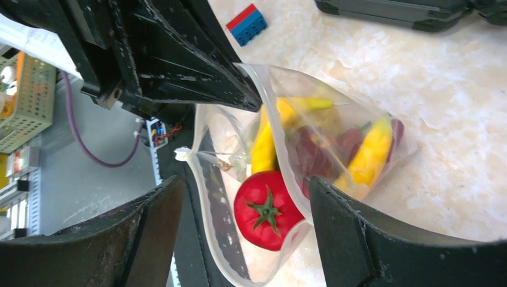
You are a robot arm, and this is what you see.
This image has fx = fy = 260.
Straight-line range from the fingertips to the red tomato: 10 centimetres.
